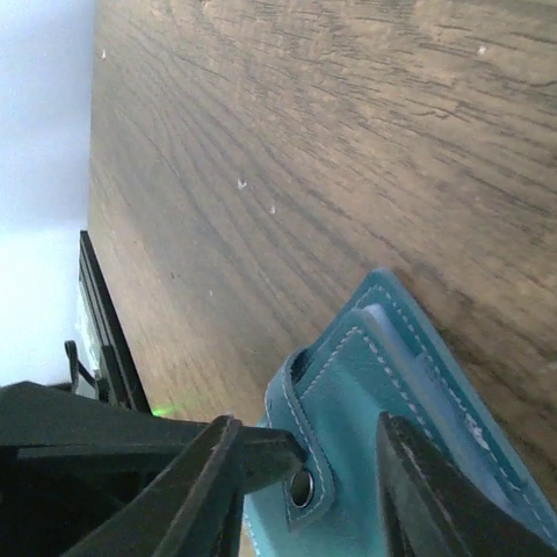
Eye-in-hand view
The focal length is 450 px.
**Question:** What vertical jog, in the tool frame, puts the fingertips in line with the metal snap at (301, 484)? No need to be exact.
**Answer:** Down: 3 centimetres.

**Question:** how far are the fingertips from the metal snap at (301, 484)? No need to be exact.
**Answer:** 3 centimetres.

